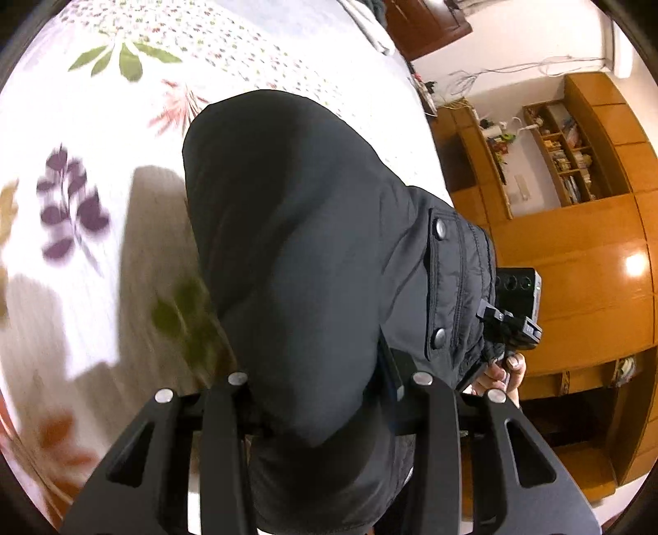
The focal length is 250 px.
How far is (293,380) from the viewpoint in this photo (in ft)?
0.260

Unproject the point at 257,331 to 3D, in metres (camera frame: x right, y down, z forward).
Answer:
(-0.025, 0.021, 0.083)

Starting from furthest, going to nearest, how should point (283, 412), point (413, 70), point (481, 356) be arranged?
point (413, 70) > point (481, 356) > point (283, 412)

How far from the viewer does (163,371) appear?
5.22 inches

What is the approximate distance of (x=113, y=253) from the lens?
118mm

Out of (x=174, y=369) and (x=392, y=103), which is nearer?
(x=174, y=369)

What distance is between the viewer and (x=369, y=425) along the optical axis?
0.090 metres

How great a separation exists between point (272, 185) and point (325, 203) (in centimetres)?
2.1

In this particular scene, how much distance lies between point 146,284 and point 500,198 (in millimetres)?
2047

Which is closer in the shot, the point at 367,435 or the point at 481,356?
the point at 367,435

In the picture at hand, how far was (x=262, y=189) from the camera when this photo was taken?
0.088 m

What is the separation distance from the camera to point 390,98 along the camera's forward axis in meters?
0.628

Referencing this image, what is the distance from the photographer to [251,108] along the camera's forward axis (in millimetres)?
90

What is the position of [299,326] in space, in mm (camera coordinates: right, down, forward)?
(-10, 19, 82)

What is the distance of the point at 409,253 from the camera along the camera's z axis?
0.523 feet

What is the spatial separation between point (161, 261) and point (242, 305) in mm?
108

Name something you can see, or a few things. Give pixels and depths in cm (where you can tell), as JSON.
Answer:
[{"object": "wooden cabinet", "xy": [576, 263]}, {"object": "pants", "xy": [295, 254], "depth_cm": 8.4}, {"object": "bed", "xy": [82, 124]}]

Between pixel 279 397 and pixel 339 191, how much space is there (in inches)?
3.14
